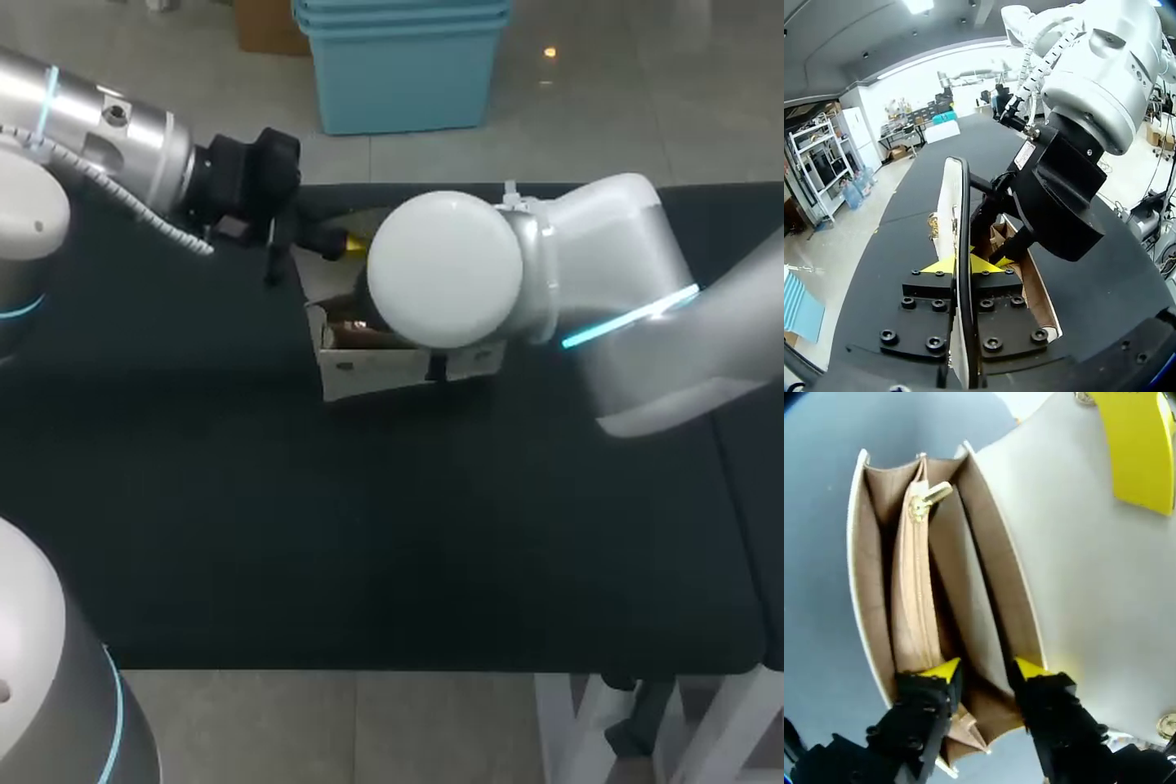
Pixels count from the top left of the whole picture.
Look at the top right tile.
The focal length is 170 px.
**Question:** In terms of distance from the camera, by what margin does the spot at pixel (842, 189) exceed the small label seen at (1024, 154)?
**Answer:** 237.0 cm.

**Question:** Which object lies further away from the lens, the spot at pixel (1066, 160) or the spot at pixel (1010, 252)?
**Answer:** The spot at pixel (1010, 252).

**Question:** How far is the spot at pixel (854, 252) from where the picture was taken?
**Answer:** 164.7 cm.

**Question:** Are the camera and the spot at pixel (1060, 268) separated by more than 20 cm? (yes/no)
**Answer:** Yes.

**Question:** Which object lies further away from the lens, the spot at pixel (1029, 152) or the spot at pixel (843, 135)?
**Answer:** The spot at pixel (843, 135).

